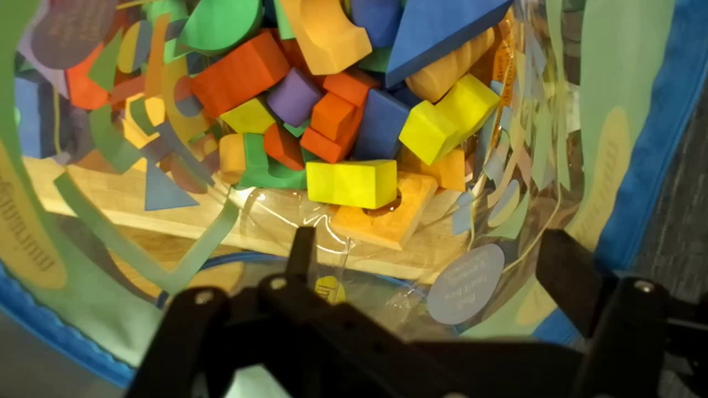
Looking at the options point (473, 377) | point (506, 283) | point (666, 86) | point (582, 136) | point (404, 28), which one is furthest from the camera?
point (404, 28)

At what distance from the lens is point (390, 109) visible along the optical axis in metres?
0.327

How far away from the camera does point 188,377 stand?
80 millimetres

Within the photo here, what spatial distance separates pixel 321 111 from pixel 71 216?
0.187 metres

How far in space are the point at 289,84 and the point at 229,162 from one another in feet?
0.306

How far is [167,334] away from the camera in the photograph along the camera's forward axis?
92 mm

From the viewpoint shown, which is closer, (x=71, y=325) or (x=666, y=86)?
(x=666, y=86)

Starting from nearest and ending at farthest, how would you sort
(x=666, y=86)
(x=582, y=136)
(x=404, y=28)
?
(x=666, y=86)
(x=582, y=136)
(x=404, y=28)

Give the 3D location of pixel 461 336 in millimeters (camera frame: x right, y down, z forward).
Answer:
(57, 74, 218)

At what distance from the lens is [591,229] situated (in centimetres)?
14.2

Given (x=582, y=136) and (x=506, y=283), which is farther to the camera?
(x=506, y=283)

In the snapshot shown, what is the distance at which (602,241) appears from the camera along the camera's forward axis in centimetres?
13.3

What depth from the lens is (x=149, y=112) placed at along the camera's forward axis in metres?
0.318

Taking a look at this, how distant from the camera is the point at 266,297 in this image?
0.354 feet

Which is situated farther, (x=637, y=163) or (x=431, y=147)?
(x=431, y=147)

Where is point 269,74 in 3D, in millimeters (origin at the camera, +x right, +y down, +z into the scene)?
(-69, -100, 325)

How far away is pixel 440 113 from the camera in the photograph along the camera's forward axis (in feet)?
1.051

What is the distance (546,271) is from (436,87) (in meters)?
0.207

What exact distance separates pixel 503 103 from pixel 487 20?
0.264ft

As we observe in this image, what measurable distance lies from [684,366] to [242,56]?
321mm

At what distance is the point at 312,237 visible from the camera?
14.2 cm

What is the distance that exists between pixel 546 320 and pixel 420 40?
0.207 meters

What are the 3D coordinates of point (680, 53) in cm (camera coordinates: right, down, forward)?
(8.4, -3.8, 10.5)
